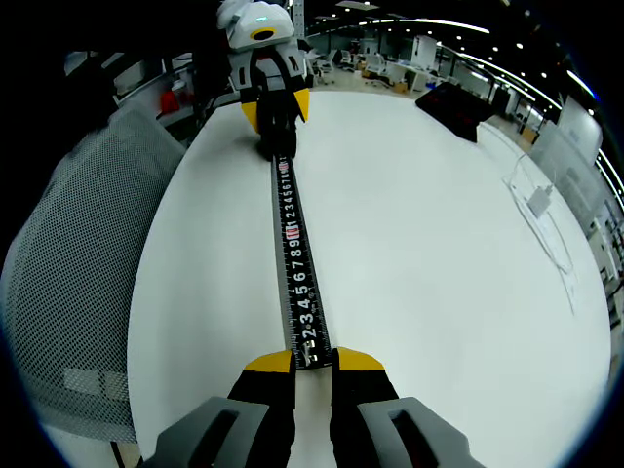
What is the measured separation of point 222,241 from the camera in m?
0.173

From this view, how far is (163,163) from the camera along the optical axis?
0.260 m

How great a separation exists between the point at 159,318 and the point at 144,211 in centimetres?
17.6

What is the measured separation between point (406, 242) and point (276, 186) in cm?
13.9

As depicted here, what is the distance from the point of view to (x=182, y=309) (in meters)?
0.138

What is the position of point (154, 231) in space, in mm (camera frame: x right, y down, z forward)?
(-179, -18, 182)

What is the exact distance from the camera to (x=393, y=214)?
18.7 centimetres

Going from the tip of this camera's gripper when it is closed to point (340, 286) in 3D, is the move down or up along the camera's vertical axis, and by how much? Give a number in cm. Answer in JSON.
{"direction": "up", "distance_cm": 3.3}

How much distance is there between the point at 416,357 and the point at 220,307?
5.85 inches

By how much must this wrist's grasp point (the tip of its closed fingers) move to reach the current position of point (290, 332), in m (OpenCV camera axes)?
(-0.020, -0.004, 0.006)

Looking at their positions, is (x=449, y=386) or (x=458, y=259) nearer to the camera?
(x=449, y=386)

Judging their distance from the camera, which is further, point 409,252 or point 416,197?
point 416,197

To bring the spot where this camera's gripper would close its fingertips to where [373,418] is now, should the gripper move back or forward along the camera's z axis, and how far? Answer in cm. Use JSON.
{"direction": "back", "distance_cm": 8.0}

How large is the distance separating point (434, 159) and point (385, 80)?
4.370 m

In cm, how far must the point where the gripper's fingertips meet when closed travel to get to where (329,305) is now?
2.7

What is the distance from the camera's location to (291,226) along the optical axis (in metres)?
0.175

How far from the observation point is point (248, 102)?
0.217m

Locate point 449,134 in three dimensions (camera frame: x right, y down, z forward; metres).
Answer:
(0.285, -0.237, 0.313)

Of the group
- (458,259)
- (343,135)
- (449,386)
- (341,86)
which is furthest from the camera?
(341,86)

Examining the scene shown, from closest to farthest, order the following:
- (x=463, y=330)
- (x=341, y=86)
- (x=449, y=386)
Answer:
(x=449, y=386) → (x=463, y=330) → (x=341, y=86)

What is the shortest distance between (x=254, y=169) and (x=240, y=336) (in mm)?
188

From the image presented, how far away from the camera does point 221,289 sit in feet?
0.487

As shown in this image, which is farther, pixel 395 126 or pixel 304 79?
pixel 395 126

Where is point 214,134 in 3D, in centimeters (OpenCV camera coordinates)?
(-18.1, -20.9, 30.8)

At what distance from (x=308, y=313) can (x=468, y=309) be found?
135 millimetres

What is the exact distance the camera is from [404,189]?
20.7cm

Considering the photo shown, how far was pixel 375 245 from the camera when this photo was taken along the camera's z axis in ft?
0.555
